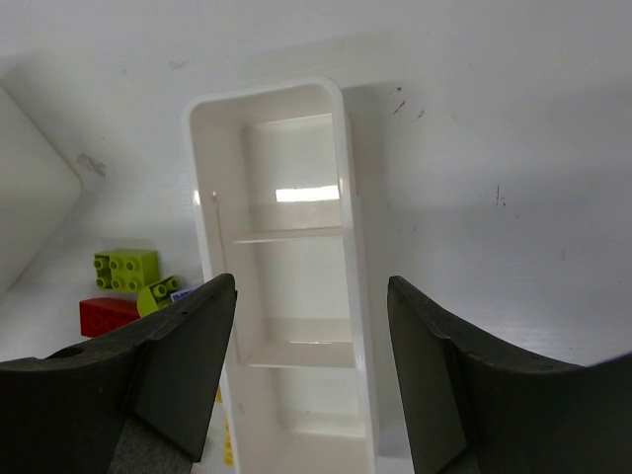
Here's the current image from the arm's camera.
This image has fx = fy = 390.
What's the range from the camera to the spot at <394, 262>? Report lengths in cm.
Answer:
27.1 cm.
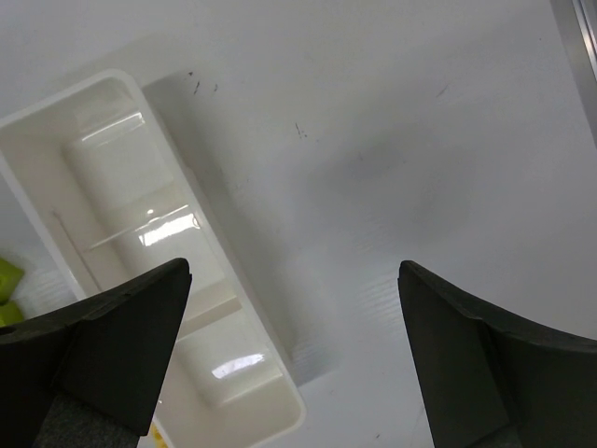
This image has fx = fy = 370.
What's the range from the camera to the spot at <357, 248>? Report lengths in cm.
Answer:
30.7 cm.
